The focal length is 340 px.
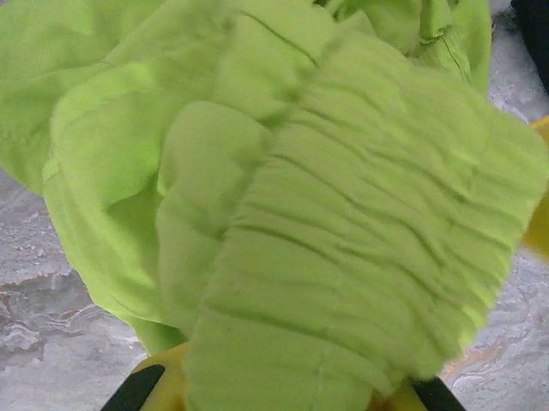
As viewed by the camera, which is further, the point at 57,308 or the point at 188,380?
the point at 57,308

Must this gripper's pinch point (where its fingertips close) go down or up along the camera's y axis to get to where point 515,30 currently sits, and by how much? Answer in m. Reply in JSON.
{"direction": "up", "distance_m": 0.182}

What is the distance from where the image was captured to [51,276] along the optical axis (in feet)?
0.891

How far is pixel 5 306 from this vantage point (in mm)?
271

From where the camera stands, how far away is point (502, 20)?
0.279 meters

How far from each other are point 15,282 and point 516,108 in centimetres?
43.7

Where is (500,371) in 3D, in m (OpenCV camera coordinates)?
(0.179, 0.134, 0.269)

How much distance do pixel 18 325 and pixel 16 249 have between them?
0.062m

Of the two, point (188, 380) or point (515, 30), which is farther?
point (515, 30)

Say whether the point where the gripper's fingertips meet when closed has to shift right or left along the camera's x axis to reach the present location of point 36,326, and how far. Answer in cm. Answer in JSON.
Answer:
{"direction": "left", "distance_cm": 19.8}

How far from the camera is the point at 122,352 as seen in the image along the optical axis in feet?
0.883

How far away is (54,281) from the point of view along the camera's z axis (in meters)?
0.271

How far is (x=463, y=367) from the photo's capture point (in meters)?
0.269

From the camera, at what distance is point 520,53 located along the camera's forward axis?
278 millimetres

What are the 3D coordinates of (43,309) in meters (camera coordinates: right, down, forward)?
(-0.191, 0.084, 0.270)

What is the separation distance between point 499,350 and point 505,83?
22.1cm

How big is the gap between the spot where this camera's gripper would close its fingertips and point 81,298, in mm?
244

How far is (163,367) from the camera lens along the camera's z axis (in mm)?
62

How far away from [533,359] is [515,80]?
9.05 inches

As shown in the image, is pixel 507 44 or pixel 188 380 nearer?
pixel 188 380

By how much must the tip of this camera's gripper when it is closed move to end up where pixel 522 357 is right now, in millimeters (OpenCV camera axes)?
(196, 88, 176)

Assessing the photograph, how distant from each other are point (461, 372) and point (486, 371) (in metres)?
0.021

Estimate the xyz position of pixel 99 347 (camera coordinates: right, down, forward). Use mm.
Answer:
(-145, 114, 269)

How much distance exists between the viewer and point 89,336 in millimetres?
270

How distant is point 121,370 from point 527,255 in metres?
0.343
